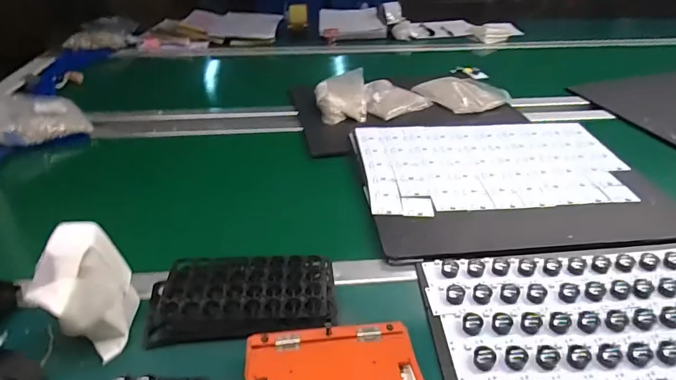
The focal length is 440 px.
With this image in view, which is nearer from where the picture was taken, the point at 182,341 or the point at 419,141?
the point at 182,341

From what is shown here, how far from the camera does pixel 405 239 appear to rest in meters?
0.614

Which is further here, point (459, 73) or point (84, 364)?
point (459, 73)

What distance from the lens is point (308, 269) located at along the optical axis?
0.559 m

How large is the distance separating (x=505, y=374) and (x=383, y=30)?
1.205 m

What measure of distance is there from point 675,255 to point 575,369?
0.254 m

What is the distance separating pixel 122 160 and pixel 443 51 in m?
1.045

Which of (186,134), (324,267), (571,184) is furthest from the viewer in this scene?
(186,134)

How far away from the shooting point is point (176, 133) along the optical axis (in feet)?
3.059

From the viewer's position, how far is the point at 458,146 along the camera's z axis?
830 millimetres

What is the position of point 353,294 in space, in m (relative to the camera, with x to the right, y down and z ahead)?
(0.019, 0.133, 0.556)

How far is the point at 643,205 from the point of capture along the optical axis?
691mm

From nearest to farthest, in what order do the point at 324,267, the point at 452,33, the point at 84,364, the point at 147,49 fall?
the point at 84,364
the point at 324,267
the point at 147,49
the point at 452,33

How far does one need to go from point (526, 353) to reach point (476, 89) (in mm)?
696

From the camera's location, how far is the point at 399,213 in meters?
0.667

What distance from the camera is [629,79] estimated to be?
1.039 meters

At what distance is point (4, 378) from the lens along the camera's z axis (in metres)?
0.429

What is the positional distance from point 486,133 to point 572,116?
335 mm

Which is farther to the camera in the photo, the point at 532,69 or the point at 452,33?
the point at 452,33

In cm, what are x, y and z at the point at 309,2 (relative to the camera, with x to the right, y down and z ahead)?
(-17.3, -114.1, 264.8)

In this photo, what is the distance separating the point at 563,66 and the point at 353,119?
0.717 m

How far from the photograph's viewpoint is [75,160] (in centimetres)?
89.4

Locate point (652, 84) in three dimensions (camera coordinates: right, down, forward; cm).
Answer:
(71.4, -23.9, 98.9)
